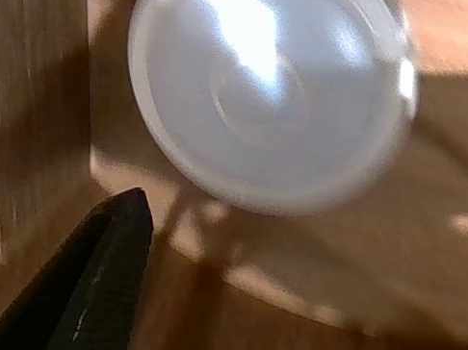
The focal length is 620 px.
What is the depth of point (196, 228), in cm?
26.6
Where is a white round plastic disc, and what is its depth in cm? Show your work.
Position in the image: (274, 81)
Opposite edges: (135, 92), (410, 44)
Span in pixels = sqrt((410 - 135)^2 + (92 - 44)^2) = 279 px
Physical span ≈ 9.2 cm
Distance from the camera = focal length * physical span / span in pixels = 620 * 9.2 / 279 = 20.4 cm
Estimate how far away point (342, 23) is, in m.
0.187
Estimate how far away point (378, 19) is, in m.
0.187
